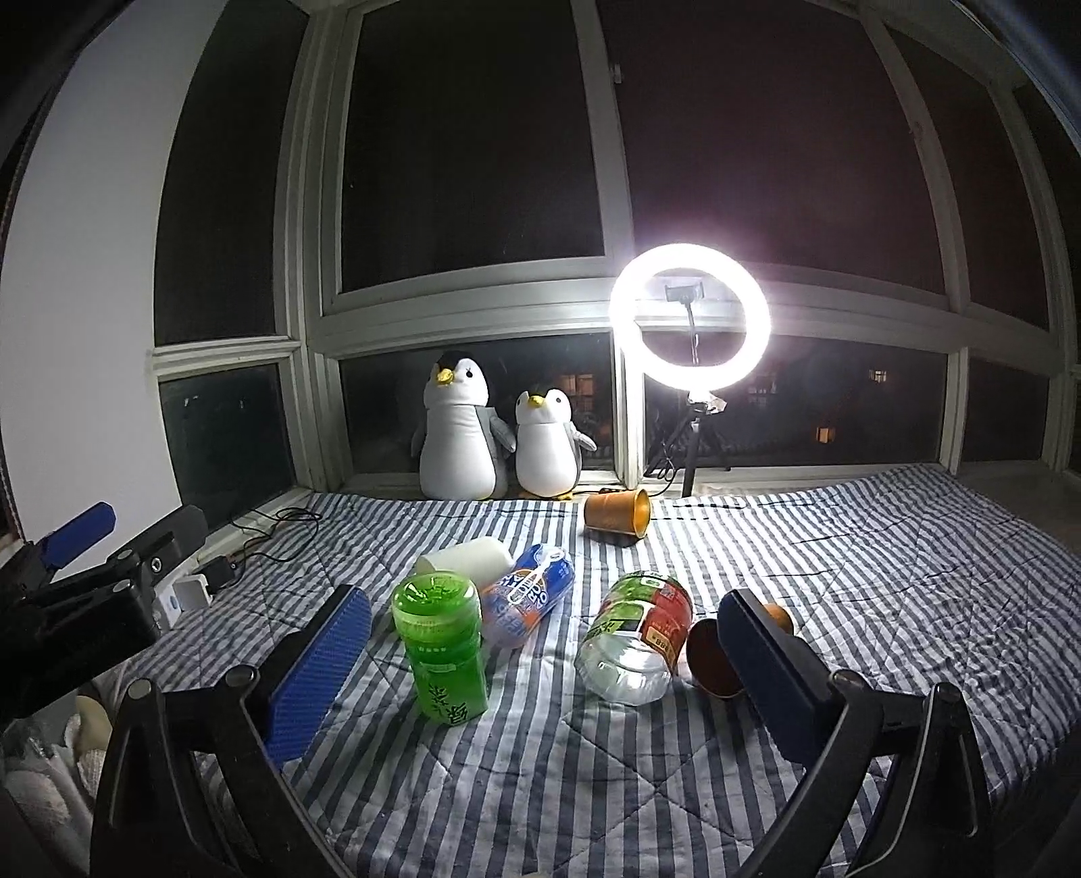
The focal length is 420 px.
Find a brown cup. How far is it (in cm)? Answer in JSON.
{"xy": [617, 510], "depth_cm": 57.4}
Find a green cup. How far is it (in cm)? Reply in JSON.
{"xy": [437, 608], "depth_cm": 26.9}
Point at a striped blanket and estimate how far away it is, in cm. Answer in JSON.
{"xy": [456, 793], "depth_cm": 21.9}
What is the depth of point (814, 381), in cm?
74.0
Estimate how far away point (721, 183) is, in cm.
63.2
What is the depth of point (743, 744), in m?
0.234
